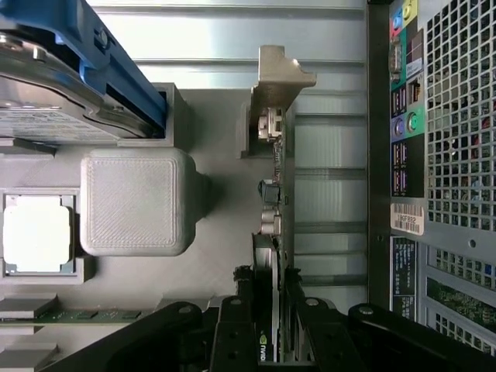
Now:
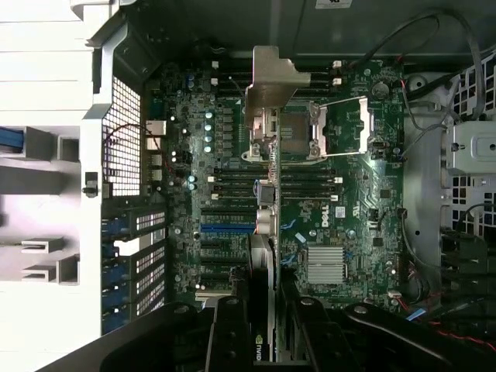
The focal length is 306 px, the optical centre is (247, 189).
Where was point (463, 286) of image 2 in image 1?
out of view
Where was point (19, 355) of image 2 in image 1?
out of view
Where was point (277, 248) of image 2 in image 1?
moved
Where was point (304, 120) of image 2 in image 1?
out of view
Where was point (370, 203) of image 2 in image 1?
out of view
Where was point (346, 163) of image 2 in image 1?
out of view
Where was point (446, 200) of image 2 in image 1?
out of view
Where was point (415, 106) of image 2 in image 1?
out of view
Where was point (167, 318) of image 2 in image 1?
on the gripper
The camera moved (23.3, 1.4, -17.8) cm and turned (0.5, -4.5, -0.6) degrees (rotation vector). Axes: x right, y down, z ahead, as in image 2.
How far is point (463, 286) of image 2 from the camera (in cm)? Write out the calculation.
Same point in image 1: out of view, so can't triangulate
Estimated depth ~ 28.6 cm
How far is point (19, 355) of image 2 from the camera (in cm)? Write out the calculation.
Same point in image 1: out of view, so can't triangulate
Estimated depth ~ 40.0 cm
